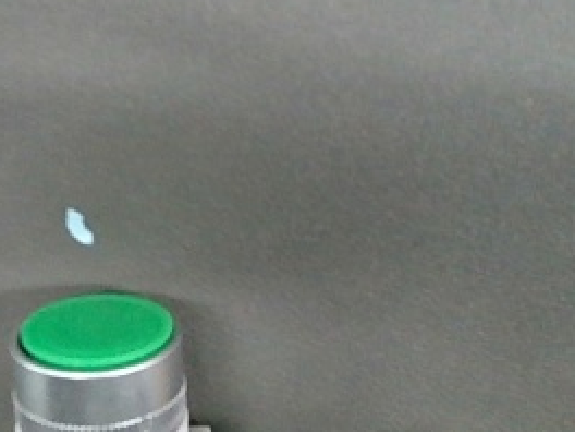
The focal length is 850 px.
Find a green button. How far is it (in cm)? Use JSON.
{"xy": [96, 332], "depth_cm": 13.3}
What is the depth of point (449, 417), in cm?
15.5
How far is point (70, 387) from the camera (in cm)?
12.3
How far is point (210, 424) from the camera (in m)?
0.16
